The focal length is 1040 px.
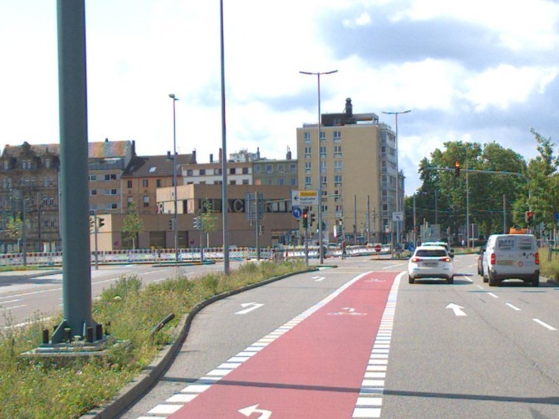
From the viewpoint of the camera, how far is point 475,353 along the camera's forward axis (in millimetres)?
14223

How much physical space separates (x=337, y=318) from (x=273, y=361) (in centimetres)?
814

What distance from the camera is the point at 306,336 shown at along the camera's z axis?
56.0 ft

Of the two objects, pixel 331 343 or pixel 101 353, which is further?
pixel 331 343

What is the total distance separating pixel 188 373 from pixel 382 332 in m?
6.17

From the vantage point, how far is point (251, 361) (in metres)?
13.4

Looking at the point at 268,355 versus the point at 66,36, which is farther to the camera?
the point at 268,355

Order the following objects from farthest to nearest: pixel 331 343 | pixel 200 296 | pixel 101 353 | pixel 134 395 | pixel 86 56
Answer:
1. pixel 200 296
2. pixel 331 343
3. pixel 86 56
4. pixel 101 353
5. pixel 134 395

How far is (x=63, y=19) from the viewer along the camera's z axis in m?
12.4

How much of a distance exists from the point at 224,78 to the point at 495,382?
28509mm

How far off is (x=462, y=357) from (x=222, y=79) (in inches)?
1025

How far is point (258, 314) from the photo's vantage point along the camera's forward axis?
23.0 metres

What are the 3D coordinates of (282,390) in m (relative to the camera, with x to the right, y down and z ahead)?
(0.03, 1.79, 10.69)

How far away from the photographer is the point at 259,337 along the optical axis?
16995mm

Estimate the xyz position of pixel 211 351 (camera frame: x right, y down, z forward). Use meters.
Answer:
(-0.96, 1.93, 14.78)

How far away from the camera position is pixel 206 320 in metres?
20.9

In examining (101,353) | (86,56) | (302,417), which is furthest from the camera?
(86,56)

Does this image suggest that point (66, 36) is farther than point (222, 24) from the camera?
No

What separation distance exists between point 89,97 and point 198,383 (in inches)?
141

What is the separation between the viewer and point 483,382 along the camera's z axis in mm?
11382

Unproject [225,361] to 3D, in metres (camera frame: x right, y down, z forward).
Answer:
(-0.70, 1.88, 13.42)

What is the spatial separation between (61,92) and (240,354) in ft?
14.1

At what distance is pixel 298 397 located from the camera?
10.3m
